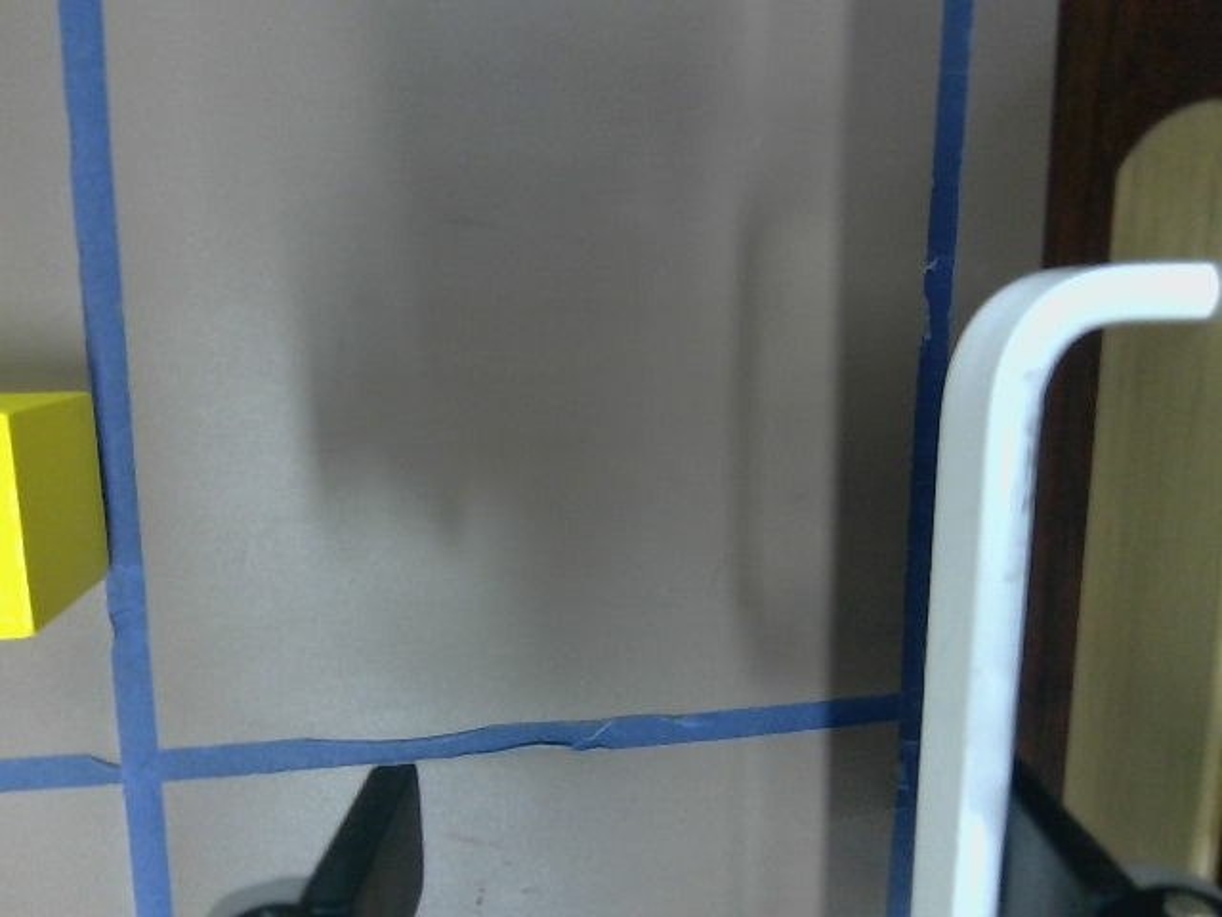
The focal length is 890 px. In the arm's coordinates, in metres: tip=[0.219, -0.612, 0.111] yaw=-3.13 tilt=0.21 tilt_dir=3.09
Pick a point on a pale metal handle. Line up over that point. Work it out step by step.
Pale metal handle: at (974, 575)
Where the gripper would land: (580, 602)
Gap right in the picture: about 0.045 m
Gap up in the picture: about 0.039 m
Picture right, in the arm's axes = (cos(yaw), sin(yaw)) = (cos(-3.13), sin(-3.13)) = (-1.000, -0.012)
Picture up, in the arm's axes = (-sin(yaw), cos(yaw)) = (0.012, -1.000)
Move = gap right * picture right + gap up * picture up = 0.045 * (-1.000, -0.012) + 0.039 * (0.012, -1.000) = (-0.045, -0.040) m
Goal = tip + move = (0.219, -0.612) + (-0.045, -0.040) = (0.174, -0.652) m
Distance to move = sqrt((-0.045)^2 + (-0.040)^2) = 0.060 m
Lined up before moving (within 0.02 m)? 0.060 >= 0.02, so no
